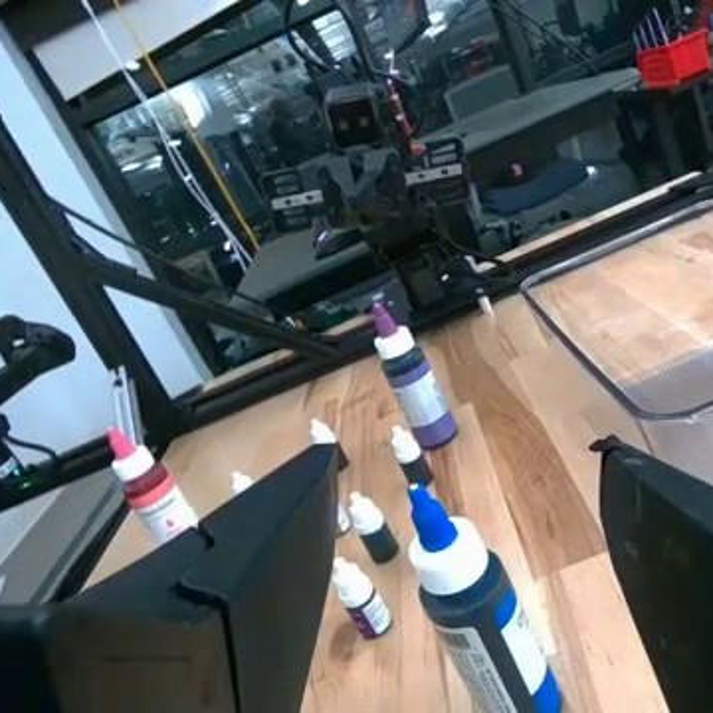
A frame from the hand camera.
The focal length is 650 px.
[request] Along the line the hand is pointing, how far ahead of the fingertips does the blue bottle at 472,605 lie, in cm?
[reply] ~9.2 cm.
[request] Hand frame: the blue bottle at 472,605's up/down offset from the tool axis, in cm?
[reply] Down: 11.1 cm.
